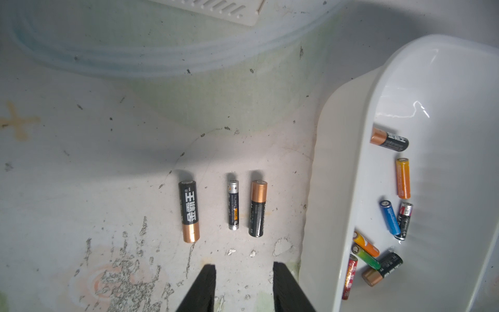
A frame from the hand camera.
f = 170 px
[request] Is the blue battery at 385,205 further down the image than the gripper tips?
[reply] No
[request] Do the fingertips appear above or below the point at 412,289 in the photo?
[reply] Above
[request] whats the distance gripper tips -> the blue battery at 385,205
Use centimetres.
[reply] Around 18.7 cm
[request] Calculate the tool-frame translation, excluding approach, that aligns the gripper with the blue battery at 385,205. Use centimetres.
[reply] Right: 15.8 cm and down: 3.6 cm
